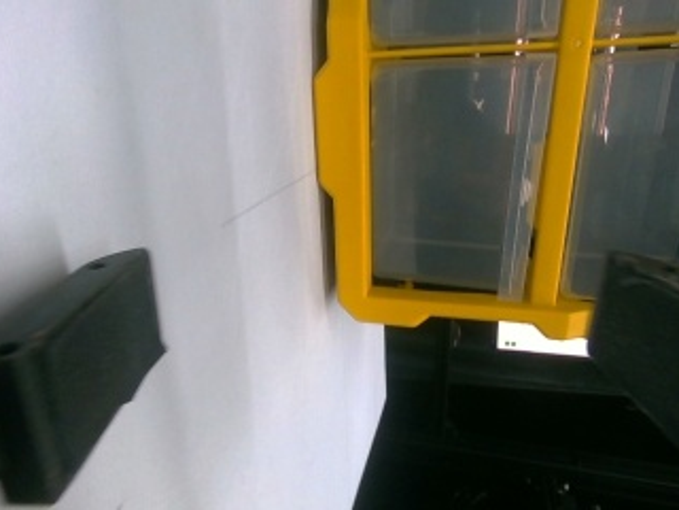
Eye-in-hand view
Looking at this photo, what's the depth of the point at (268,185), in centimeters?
18.1 cm
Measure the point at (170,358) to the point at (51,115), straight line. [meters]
0.059 m
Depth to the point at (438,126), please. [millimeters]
220 mm
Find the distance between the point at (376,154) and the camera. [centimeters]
23.3 cm
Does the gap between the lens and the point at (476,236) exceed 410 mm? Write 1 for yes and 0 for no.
0
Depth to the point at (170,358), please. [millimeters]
112 mm
